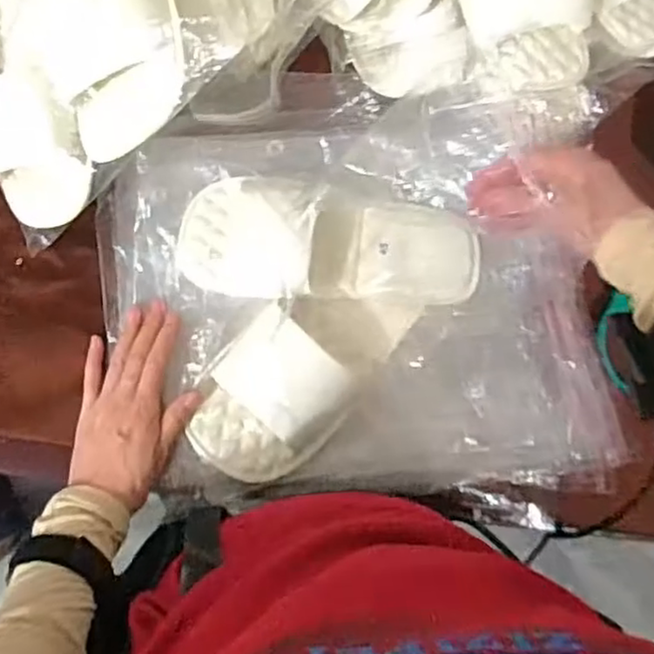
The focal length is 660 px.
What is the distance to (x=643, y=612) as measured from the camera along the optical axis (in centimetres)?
140.3

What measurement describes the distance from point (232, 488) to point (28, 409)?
0.192 m

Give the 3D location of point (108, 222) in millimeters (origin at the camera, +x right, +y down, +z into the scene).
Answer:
(-192, -92, 548)

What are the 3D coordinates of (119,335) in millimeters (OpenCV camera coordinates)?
(-181, 4, 560)

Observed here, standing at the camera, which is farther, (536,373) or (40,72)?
(536,373)

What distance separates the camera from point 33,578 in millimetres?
447

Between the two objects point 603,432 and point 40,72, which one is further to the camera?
point 603,432

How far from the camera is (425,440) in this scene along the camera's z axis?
56.6cm

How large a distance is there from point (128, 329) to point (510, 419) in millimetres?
318

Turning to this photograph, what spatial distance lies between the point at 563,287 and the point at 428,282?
0.123m

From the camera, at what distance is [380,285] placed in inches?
22.87

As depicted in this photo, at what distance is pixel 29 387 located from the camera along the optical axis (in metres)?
0.570

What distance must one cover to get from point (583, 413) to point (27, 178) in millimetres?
497

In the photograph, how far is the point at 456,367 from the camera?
57.7 cm

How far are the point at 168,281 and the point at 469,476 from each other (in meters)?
0.286

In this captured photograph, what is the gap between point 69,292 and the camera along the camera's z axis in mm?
560

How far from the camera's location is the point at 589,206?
1.513ft

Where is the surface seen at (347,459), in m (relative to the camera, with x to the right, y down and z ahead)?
(0.009, 0.097, 0.567)

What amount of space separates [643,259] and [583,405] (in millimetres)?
174

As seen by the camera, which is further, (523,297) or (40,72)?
(523,297)

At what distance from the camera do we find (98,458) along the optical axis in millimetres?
521
